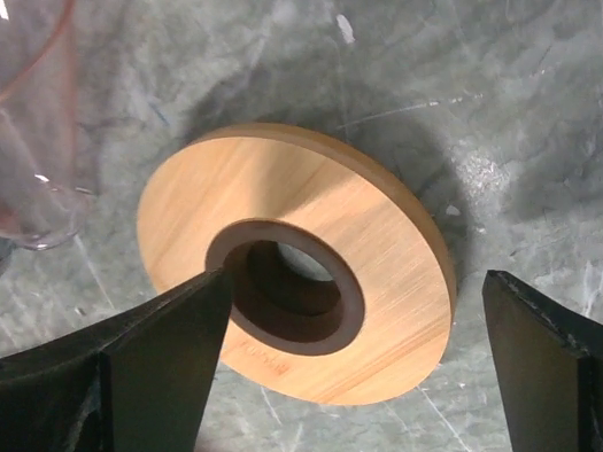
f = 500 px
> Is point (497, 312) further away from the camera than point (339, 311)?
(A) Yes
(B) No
(B) No
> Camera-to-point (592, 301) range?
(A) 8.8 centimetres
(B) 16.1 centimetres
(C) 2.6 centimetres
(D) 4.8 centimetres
(B) 16.1 centimetres
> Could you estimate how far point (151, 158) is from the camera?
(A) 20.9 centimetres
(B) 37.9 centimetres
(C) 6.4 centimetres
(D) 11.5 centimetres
(A) 20.9 centimetres
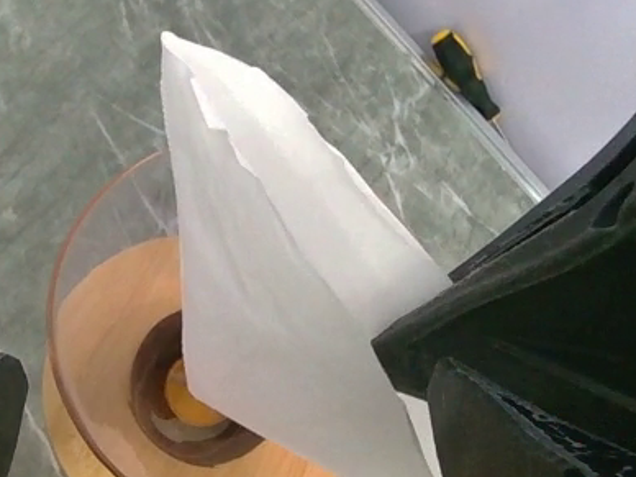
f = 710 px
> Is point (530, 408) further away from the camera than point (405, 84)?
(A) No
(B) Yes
(A) No
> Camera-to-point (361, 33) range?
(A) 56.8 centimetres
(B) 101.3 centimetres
(A) 56.8 centimetres
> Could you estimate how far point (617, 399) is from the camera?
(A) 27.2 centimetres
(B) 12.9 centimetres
(B) 12.9 centimetres
